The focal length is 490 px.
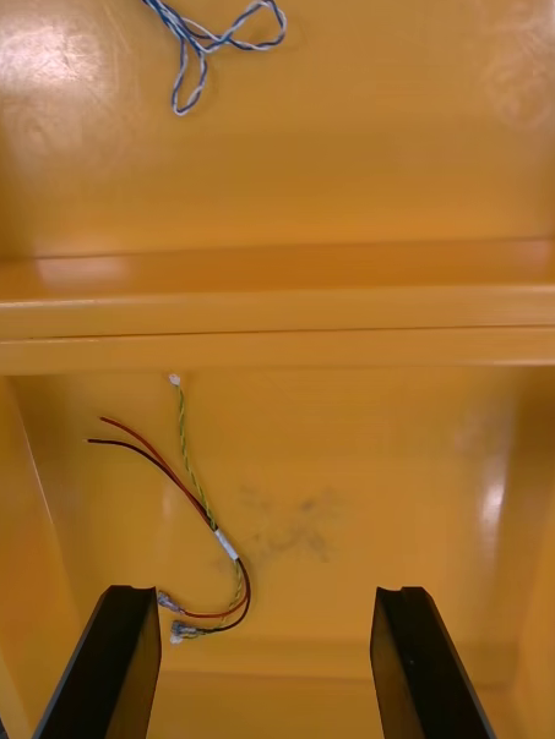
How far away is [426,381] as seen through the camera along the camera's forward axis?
249 millimetres

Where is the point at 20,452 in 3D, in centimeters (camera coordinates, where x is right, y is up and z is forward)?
(-14.7, -4.7, 27.2)

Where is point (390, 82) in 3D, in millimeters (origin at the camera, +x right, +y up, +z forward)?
(46, 117, 196)

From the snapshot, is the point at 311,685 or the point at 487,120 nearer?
the point at 487,120

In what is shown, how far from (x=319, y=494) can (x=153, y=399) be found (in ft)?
0.36

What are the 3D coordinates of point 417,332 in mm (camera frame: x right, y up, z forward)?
(49, 13, 171)

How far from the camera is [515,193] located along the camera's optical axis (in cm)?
21.1

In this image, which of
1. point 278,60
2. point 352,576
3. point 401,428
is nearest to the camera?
point 278,60

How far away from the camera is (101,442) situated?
0.27 metres

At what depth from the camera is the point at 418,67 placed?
193mm

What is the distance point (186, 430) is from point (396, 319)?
0.14 metres

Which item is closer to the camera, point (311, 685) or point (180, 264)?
point (180, 264)

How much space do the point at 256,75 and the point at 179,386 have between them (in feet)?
0.49

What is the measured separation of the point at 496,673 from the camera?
1.094ft

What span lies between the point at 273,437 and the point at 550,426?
147 millimetres

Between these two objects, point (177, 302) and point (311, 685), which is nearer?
point (177, 302)

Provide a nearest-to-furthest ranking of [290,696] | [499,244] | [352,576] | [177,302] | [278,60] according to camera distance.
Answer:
[177,302], [278,60], [499,244], [352,576], [290,696]

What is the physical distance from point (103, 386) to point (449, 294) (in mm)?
182

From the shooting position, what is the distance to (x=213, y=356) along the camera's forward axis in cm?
17.9

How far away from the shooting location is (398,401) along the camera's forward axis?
25.4 centimetres

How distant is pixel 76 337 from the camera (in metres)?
0.18

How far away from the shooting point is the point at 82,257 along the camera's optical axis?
23.2 centimetres
